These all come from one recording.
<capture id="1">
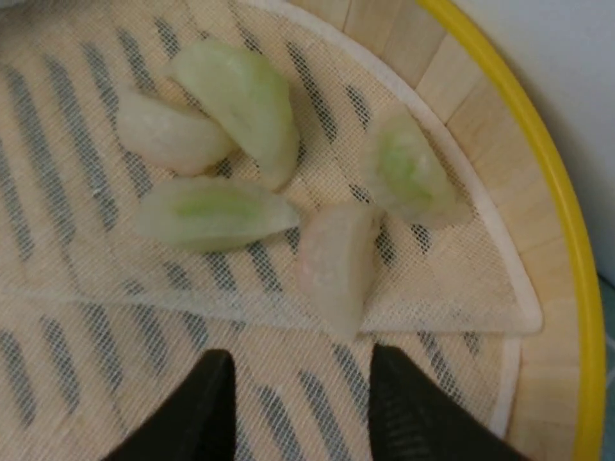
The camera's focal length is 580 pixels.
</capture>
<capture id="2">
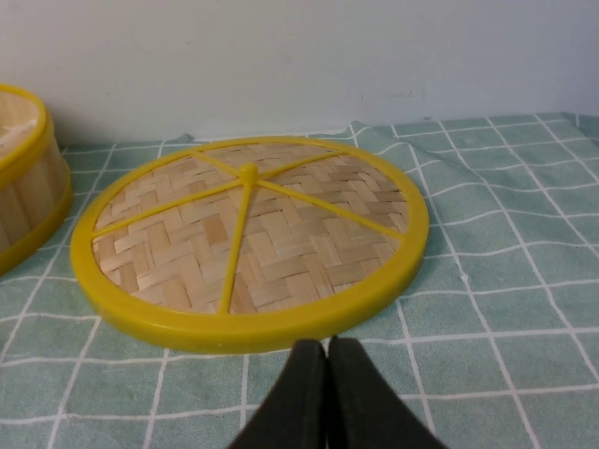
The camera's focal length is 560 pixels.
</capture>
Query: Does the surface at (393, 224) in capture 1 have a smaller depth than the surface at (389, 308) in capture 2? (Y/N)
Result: Y.
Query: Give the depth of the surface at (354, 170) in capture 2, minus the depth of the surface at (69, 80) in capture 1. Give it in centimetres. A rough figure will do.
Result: 23 cm.
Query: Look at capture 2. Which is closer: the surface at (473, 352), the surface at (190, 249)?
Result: The surface at (473, 352).
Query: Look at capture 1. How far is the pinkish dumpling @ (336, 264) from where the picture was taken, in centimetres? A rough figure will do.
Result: 20 cm.
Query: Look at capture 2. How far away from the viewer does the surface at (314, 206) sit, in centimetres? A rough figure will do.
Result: 39 cm.
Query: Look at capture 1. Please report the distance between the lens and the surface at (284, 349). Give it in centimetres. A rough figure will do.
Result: 20 cm.
